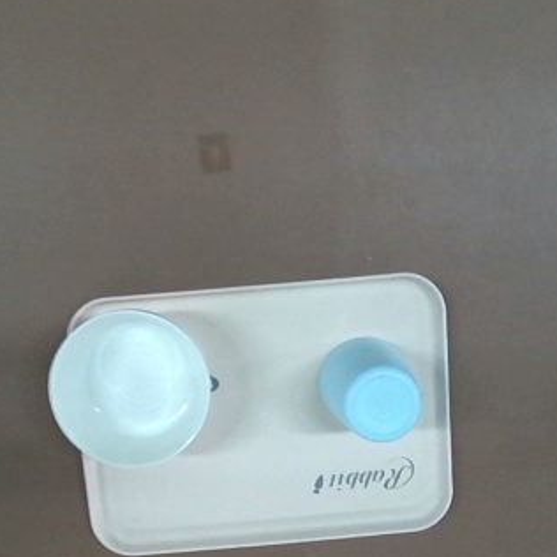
> What does the white bowl measure across in cm? No need to be exact.
That'd be about 12 centimeters.
> How far is the white bowl @ (129, 376) located from the light blue cup @ (369, 386) in cm? No need to be exact.
They're about 19 centimeters apart.
